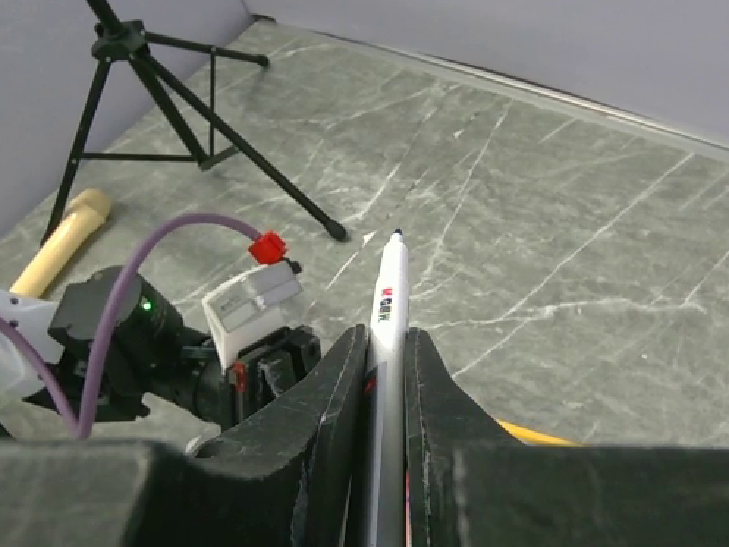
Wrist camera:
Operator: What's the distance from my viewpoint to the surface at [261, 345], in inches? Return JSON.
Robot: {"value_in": 15.2}
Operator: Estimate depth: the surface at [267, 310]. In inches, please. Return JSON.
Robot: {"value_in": 13.9}
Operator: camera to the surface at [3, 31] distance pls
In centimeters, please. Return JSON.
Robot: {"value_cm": 81.5}
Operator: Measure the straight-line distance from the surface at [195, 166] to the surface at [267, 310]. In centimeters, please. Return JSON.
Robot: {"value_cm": 57.1}
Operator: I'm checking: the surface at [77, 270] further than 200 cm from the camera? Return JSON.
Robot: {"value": false}
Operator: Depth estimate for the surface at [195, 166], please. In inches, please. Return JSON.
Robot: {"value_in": 33.9}
